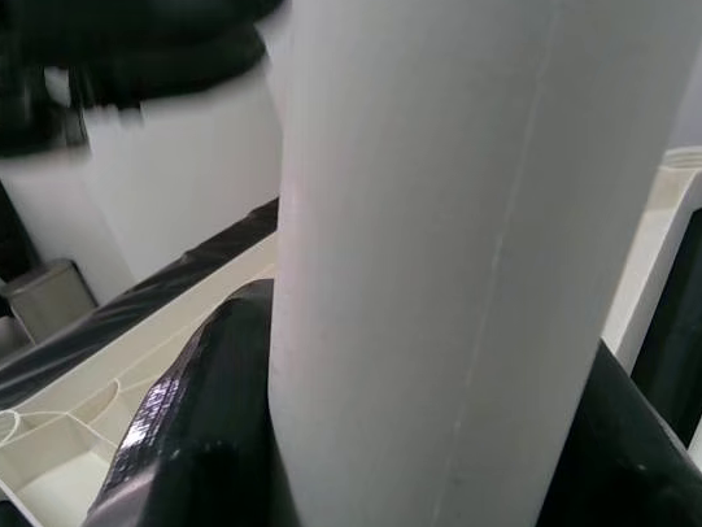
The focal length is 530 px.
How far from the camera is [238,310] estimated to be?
70 millimetres

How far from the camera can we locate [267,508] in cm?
6.1

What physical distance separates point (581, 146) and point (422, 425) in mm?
32

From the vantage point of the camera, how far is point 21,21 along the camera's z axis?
116mm

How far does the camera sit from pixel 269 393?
0.06 m

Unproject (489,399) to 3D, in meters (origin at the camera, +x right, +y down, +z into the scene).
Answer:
(0.014, 0.014, 0.053)

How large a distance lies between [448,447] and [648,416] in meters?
0.03

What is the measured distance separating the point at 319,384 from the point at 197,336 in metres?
0.02

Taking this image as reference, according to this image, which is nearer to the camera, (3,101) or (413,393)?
(413,393)

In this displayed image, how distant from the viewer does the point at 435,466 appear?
54mm

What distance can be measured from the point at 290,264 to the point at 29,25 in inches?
4.12

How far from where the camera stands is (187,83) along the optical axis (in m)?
0.14

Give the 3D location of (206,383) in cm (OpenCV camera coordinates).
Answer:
(-1.7, 1.4, 6.0)

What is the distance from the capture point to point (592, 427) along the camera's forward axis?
0.06 meters

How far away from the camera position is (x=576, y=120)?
52mm

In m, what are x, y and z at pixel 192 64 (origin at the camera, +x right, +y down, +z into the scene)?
(-0.042, -0.053, 0.136)

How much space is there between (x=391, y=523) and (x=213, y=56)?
12.2 centimetres

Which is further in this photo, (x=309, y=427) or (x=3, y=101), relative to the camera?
(x=3, y=101)

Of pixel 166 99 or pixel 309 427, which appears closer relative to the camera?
pixel 309 427

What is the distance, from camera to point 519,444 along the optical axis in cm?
5.5
